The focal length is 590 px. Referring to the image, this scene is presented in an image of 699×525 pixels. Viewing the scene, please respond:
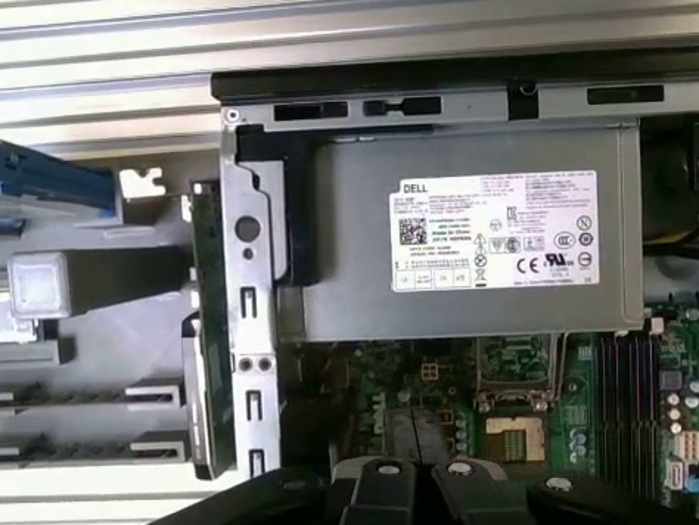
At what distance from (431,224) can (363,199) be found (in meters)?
0.027

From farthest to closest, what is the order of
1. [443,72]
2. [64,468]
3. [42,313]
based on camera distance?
[64,468]
[42,313]
[443,72]

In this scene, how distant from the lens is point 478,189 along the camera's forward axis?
0.717 ft

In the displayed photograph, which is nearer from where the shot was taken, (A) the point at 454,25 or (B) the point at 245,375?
(B) the point at 245,375

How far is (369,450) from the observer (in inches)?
14.47

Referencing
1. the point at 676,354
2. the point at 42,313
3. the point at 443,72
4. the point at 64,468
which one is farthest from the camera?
the point at 64,468

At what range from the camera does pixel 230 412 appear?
13.15 inches

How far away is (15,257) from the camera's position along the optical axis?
9.90 inches

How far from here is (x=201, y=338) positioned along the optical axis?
0.310 metres

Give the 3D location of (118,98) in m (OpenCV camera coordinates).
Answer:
(-0.152, -0.109, 0.391)

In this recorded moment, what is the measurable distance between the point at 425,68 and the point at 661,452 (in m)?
0.289

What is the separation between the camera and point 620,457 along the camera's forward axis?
352mm

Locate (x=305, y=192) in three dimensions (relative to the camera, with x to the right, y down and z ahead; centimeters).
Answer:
(-1.6, -2.6, 21.9)

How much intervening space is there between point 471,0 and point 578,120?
0.193 metres

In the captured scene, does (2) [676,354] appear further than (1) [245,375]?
Yes

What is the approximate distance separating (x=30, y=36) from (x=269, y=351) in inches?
12.51

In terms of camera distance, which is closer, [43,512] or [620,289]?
[620,289]

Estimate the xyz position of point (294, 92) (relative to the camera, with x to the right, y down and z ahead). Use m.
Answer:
(-0.020, -0.062, 0.213)

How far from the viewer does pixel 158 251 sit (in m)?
0.364

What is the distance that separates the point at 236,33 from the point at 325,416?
26.1 cm

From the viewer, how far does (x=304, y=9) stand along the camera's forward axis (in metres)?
0.376

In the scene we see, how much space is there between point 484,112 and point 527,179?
3.0 centimetres

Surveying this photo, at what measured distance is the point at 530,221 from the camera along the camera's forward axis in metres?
0.217
